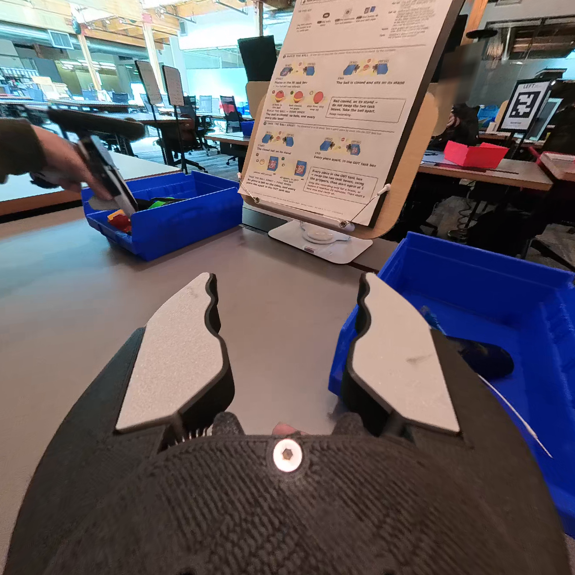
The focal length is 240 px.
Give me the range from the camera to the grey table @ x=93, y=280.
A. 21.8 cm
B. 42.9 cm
B. 42.9 cm
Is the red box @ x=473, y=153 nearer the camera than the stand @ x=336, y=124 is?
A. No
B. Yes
A. No
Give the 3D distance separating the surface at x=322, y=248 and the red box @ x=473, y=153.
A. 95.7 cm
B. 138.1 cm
B. 138.1 cm
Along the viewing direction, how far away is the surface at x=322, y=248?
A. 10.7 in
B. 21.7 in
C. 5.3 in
B. 21.7 in
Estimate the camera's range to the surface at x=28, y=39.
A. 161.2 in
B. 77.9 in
A. 161.2 in
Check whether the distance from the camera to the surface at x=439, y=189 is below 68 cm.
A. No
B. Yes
A. No
